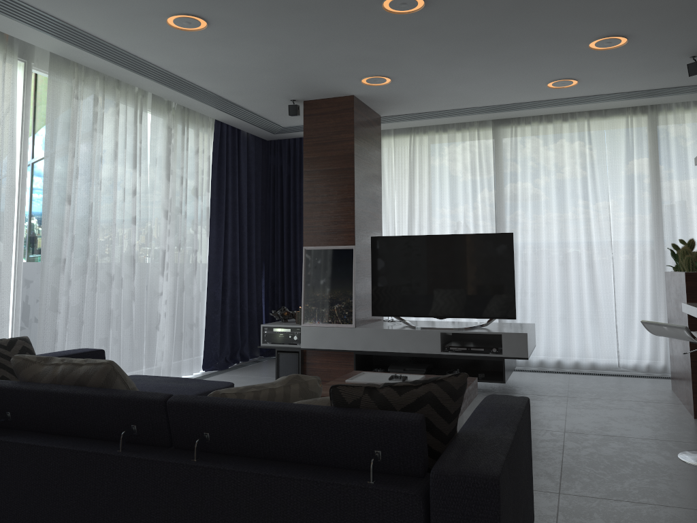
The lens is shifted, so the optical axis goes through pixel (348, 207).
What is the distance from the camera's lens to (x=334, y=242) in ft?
17.4

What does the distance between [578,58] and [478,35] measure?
96 centimetres

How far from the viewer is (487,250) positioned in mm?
4986

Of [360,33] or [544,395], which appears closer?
[360,33]

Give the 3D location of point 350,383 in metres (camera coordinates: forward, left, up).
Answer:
(3.51, -0.01, -1.02)

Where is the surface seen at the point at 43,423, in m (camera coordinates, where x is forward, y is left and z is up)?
(2.07, 1.05, -0.74)

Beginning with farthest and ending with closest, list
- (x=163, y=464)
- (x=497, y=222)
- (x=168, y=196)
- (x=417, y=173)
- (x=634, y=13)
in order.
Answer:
(x=417, y=173) → (x=497, y=222) → (x=168, y=196) → (x=634, y=13) → (x=163, y=464)

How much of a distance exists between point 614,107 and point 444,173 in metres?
1.81

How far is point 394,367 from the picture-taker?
5001mm

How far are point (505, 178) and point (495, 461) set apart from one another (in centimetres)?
501

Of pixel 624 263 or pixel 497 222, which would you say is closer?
pixel 624 263

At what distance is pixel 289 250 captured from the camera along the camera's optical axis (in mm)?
7061

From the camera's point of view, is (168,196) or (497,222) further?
(497,222)

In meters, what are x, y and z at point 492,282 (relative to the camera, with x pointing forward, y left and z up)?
(4.94, -1.18, -0.61)

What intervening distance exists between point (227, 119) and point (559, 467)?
4531 millimetres

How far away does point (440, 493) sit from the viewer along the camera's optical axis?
1.49 meters

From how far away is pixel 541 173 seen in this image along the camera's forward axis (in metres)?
6.19

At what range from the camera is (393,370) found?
16.3 ft

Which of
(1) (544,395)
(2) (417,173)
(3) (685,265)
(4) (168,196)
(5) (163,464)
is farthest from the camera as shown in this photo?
(2) (417,173)

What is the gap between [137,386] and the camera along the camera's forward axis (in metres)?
3.52

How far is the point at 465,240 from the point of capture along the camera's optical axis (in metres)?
5.05

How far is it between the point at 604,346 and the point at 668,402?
1.33 m

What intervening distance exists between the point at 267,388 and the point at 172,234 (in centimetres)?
388
